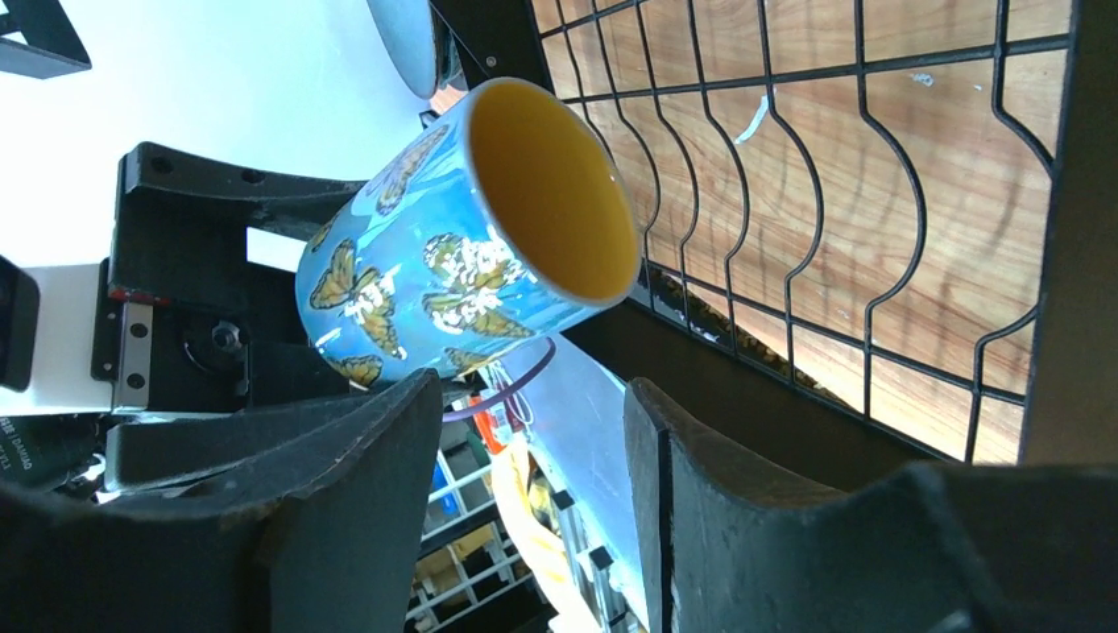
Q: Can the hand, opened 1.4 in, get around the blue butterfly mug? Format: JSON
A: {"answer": false}
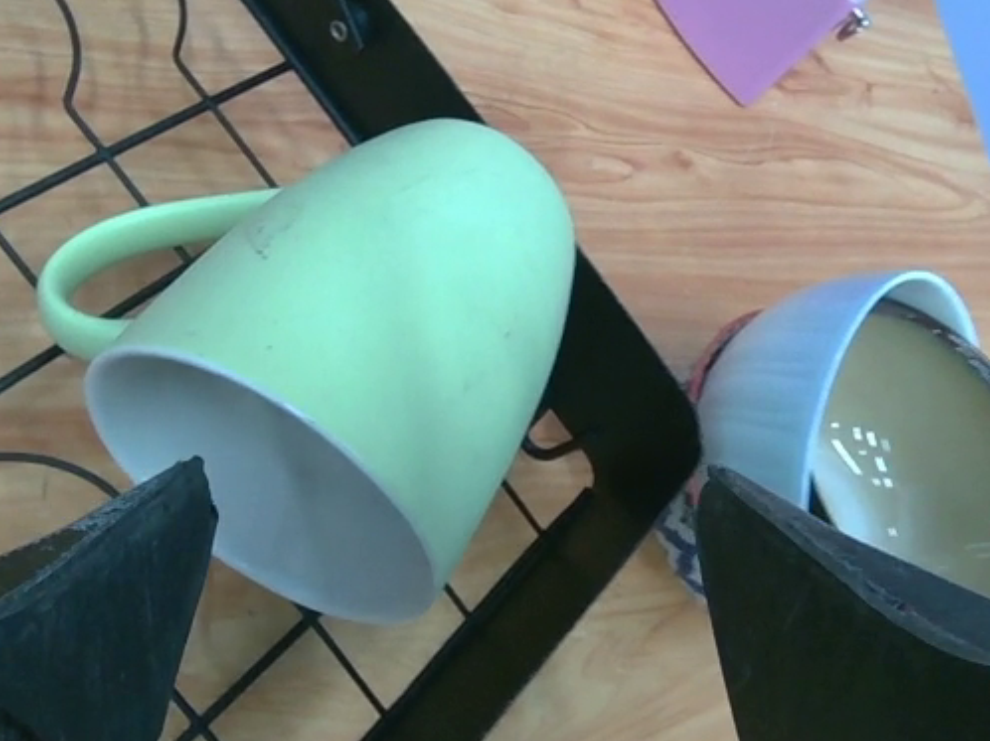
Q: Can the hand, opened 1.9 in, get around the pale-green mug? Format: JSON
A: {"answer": false}
